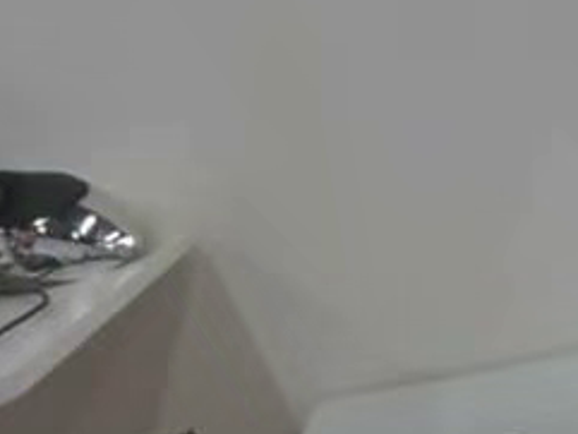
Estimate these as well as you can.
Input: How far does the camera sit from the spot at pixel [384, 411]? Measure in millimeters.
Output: 755 mm.
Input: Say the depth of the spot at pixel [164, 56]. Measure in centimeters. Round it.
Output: 80 cm.
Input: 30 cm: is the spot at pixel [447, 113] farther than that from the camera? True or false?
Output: True.
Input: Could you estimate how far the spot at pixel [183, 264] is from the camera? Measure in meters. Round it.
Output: 0.84 m.
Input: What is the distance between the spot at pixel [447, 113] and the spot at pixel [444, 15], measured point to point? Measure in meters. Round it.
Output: 0.09 m.
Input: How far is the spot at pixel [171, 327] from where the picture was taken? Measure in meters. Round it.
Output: 0.86 m.
